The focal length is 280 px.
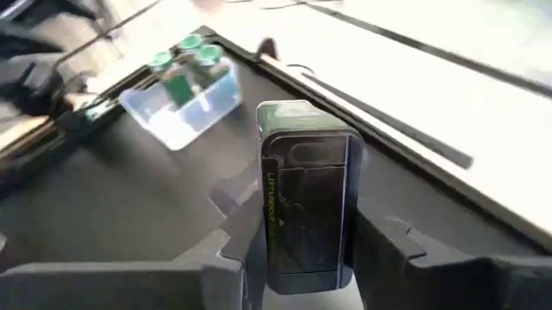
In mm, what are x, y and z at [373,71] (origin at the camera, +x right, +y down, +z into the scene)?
(587, -544, 1741)

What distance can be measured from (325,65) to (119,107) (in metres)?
1.487

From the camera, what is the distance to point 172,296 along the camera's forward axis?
0.036m

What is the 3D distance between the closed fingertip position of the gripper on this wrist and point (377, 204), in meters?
0.340

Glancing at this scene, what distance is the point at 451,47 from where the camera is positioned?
1.754 meters

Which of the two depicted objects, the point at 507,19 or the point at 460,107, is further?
the point at 507,19

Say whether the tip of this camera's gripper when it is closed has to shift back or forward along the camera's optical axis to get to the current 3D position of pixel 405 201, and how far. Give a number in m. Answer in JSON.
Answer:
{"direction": "forward", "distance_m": 0.303}

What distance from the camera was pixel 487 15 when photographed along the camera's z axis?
1.875 m

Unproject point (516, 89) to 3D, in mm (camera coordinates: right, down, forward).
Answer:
(1283, -369, 1499)

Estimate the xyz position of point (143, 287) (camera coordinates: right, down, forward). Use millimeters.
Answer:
(-17, 17, 36)

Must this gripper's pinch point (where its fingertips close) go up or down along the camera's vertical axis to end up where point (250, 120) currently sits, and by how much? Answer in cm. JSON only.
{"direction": "up", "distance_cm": 9.0}

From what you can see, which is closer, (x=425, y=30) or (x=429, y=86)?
(x=429, y=86)

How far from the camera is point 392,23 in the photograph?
1.991 metres

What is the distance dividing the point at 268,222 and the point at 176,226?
400 millimetres

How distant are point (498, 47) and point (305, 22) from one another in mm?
1280

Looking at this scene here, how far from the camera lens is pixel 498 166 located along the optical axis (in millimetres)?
1271

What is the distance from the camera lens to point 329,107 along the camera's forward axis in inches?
20.25

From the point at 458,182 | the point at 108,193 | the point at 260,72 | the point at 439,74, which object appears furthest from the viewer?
the point at 439,74

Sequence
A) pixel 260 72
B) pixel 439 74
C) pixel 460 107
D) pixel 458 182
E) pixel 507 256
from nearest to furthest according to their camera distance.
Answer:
pixel 507 256, pixel 458 182, pixel 260 72, pixel 460 107, pixel 439 74

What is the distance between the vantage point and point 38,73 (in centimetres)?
48.7

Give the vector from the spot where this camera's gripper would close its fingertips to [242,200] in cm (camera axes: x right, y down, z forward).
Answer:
(-6.9, 4.9, 34.1)

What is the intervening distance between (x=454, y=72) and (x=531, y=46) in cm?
51.0

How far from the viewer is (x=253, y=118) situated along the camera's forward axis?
0.540 m

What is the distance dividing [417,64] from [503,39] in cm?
56.7

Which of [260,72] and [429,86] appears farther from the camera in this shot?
[429,86]

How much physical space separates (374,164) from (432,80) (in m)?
1.462

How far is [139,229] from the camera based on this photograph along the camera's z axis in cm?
45.1
